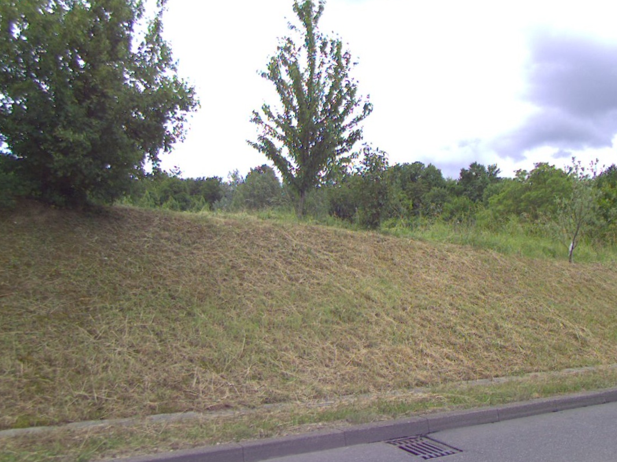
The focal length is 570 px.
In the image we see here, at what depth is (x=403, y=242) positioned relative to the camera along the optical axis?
471 inches

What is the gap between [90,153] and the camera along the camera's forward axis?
8.23 metres

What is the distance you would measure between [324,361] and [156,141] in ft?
16.5

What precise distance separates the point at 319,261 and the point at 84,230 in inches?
151

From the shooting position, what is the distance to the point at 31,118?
8.26m

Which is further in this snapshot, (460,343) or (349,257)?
(349,257)

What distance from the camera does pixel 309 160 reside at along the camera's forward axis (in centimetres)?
1290

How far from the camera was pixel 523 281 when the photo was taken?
12.3 meters

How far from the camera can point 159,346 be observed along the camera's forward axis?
656 centimetres

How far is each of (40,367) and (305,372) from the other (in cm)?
300

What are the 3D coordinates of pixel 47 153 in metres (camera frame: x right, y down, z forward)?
(-3.70, -1.05, 8.07)

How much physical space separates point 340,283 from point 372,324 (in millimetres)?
1116

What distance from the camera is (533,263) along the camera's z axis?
13.6 m

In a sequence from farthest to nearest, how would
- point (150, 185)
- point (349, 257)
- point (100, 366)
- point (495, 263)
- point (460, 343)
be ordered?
1. point (495, 263)
2. point (150, 185)
3. point (349, 257)
4. point (460, 343)
5. point (100, 366)

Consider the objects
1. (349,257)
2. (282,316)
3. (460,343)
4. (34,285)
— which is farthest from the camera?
(349,257)

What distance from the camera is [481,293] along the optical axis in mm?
10870

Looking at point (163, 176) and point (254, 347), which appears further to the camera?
point (163, 176)

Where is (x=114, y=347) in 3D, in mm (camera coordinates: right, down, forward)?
(-2193, 1265, 6291)

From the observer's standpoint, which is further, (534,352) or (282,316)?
(534,352)

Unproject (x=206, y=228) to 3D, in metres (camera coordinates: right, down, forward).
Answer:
(-1.72, -0.03, 9.58)

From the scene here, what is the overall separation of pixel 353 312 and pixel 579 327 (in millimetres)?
5029

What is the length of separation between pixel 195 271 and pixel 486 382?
4307 millimetres

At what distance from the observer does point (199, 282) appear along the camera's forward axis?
807 cm
